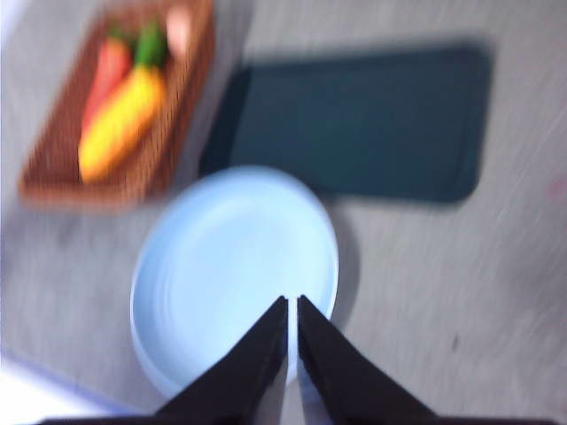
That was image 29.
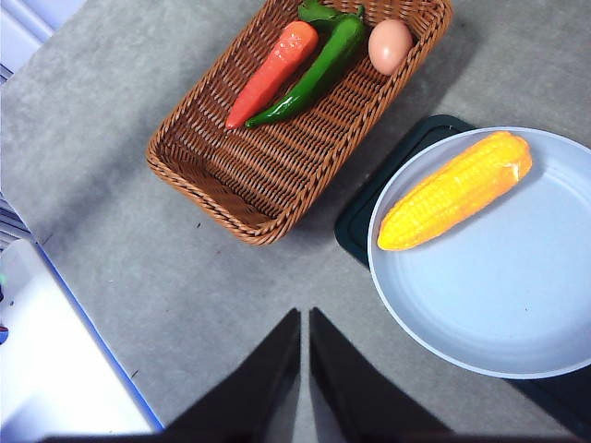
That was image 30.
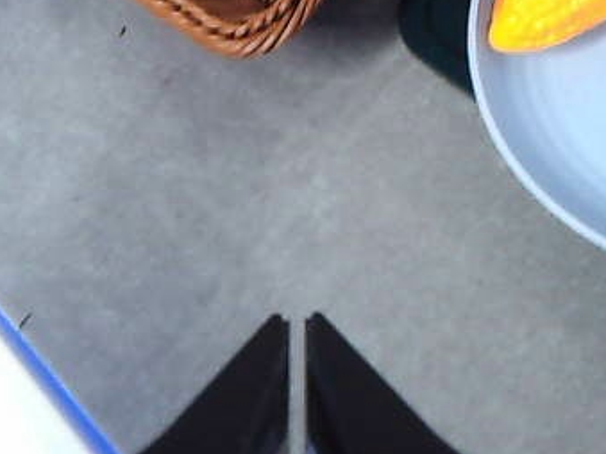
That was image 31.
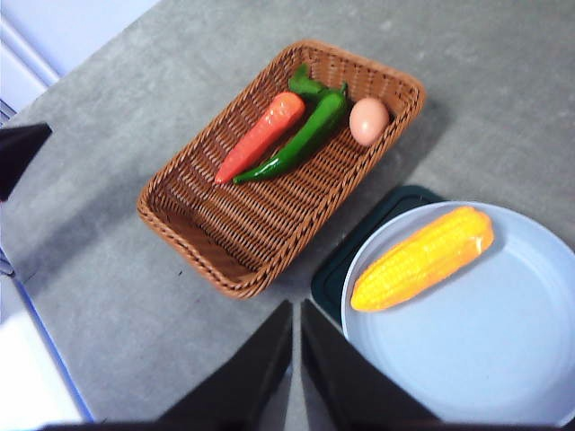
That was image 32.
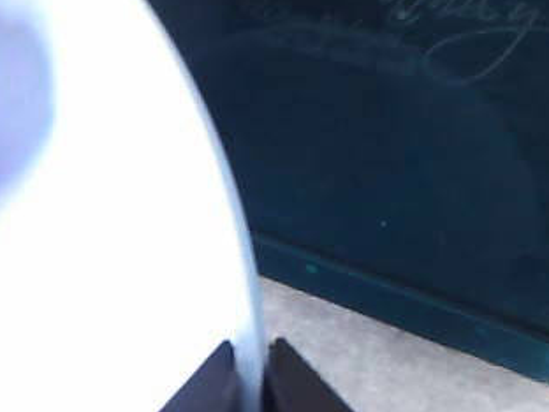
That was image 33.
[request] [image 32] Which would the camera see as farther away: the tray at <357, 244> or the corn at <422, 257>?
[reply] tray
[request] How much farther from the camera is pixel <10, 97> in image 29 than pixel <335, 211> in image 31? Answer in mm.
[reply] 312
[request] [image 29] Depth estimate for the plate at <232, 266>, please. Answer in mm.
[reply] 368
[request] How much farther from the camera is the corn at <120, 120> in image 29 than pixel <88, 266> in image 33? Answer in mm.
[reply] 305
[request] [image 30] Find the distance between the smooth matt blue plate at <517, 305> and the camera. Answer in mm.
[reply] 314
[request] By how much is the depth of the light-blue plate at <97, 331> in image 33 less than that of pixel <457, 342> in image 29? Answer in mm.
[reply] 128
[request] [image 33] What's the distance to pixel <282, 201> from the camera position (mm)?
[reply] 231
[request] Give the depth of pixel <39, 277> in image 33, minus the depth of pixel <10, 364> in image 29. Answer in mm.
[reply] -280
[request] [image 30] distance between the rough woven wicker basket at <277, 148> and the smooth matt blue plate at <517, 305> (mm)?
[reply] 264
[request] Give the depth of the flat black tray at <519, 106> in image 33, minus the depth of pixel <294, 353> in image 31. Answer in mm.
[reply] -147
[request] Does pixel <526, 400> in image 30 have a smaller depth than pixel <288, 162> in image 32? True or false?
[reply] true
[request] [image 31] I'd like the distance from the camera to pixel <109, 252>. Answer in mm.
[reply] 401
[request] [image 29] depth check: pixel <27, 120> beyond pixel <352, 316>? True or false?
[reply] true
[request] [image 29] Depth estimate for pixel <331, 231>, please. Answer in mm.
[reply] 318
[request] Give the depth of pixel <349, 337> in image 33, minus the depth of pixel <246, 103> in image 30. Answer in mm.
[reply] -215
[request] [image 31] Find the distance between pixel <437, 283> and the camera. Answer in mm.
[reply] 340
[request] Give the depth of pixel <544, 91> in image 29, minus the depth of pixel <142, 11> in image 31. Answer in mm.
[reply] -101
